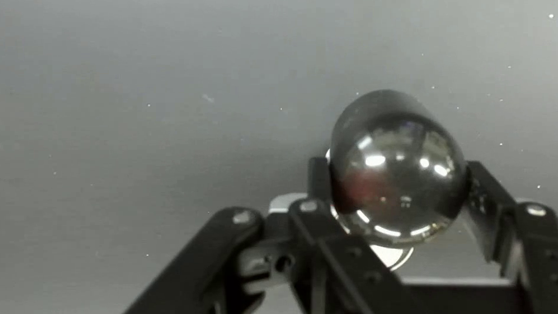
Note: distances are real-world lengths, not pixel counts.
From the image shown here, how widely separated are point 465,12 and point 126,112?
301 millimetres

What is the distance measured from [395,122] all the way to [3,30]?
0.364 m

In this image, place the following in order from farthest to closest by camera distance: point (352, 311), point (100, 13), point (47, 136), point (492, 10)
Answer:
1. point (47, 136)
2. point (100, 13)
3. point (492, 10)
4. point (352, 311)

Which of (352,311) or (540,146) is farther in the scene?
(540,146)

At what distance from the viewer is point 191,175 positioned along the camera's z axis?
1.322 feet

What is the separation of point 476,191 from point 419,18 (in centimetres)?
24.2

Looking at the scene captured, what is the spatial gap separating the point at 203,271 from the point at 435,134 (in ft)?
0.313

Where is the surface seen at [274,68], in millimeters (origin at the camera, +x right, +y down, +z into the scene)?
(-3, -76, 367)

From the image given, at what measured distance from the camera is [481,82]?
35.5 cm

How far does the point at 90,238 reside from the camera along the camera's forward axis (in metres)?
0.430

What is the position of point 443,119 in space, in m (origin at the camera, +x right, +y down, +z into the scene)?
(0.145, -0.033, 0.368)

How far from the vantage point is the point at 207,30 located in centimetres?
36.3

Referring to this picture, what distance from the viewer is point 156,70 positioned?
37.7cm

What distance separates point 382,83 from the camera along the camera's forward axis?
0.363 meters

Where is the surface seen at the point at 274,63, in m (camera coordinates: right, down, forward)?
(-0.003, -0.080, 0.366)

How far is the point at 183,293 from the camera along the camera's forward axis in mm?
92

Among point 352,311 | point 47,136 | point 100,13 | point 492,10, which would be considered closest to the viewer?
point 352,311

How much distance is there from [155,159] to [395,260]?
0.239m

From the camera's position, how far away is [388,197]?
0.479ft

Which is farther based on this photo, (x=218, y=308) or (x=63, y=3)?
(x=63, y=3)

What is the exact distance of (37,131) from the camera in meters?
0.402

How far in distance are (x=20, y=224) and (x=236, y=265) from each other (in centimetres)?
39.7

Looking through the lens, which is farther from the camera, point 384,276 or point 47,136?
point 47,136
